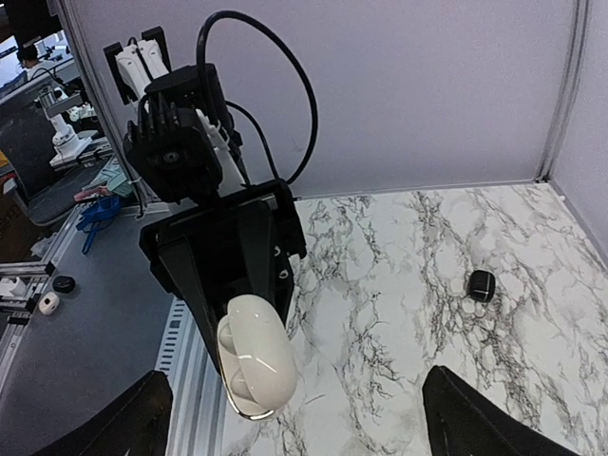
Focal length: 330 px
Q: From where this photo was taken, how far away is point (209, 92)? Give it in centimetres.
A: 21.2 cm
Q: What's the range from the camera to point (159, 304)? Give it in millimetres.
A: 540 mm
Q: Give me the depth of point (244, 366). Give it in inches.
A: 4.6 in
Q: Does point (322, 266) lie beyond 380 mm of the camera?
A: Yes
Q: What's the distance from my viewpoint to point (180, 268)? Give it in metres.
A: 0.170 m
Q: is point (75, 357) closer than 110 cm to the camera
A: Yes
